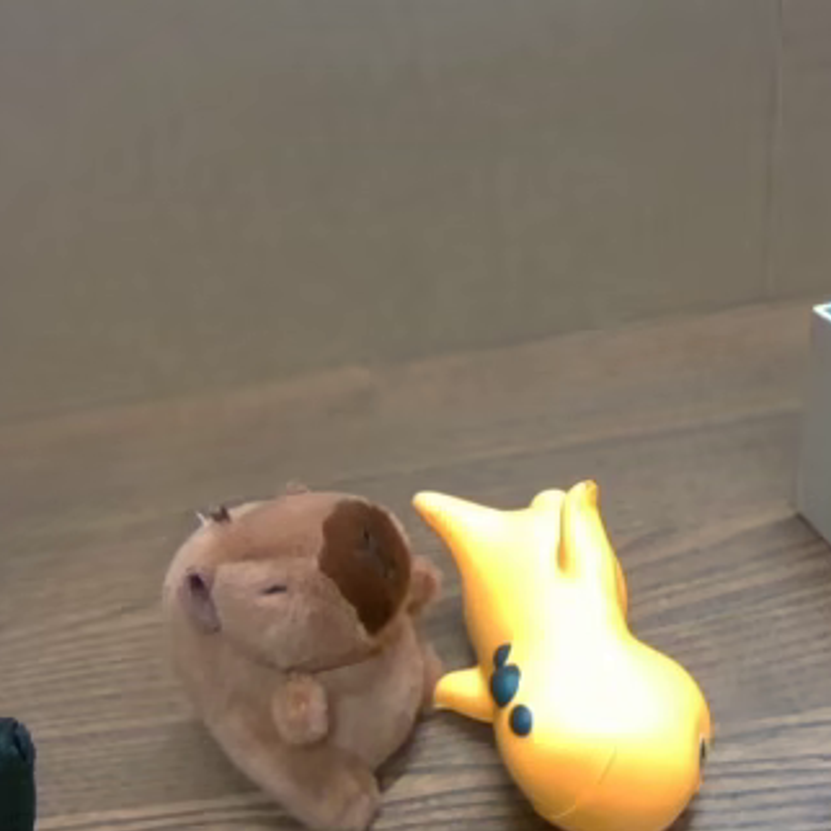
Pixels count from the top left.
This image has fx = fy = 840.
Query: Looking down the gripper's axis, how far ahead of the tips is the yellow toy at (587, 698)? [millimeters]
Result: 114 millimeters
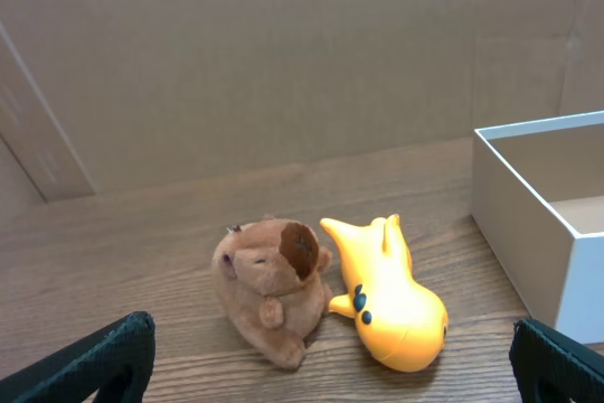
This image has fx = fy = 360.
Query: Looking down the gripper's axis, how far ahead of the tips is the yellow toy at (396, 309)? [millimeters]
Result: 113 millimeters
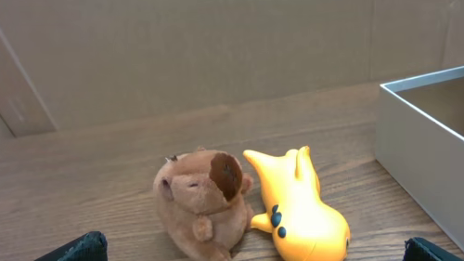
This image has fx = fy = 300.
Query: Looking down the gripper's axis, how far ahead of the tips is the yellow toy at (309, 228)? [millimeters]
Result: 110 millimeters
